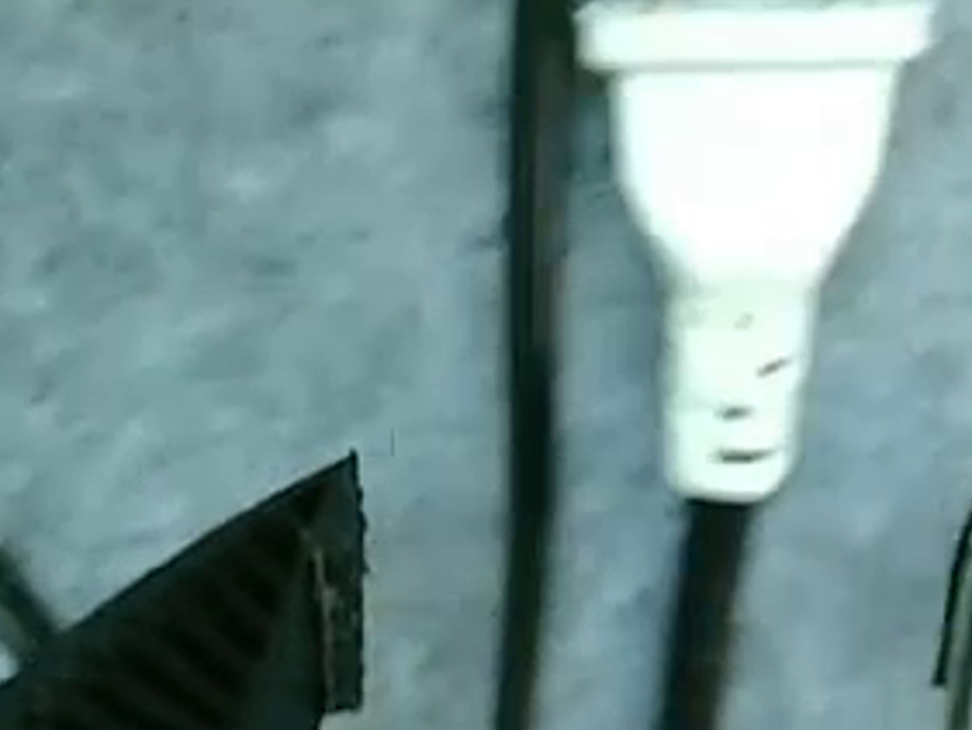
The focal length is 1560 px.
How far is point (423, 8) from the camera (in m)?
0.12
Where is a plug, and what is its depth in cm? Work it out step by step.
Position in the image: (748, 98)
Edges: (612, 90), (878, 177)
Span in pixels = √((878 − 612)² + (177 − 90)²) = 280 px
Real span ≈ 1.9 cm
Distance = focal length × real span / span in pixels = 1560 × 1.9 / 280 = 10.6 cm
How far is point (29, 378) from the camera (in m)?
0.13
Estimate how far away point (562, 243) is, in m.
0.12
